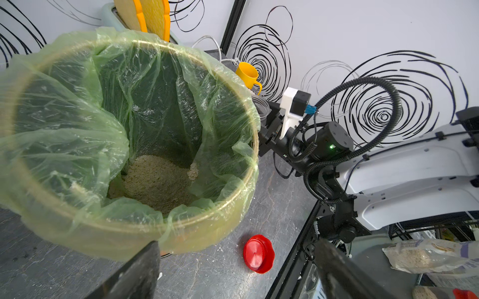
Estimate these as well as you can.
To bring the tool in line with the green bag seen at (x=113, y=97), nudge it left.
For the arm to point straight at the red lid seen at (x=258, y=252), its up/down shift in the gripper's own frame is 30 cm down.
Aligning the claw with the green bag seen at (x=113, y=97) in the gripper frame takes 17 cm left and 5 cm up.
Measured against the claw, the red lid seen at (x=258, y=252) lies right.
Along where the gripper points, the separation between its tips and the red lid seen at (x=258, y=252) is 19 cm.
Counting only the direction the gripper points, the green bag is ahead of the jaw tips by 18 cm.
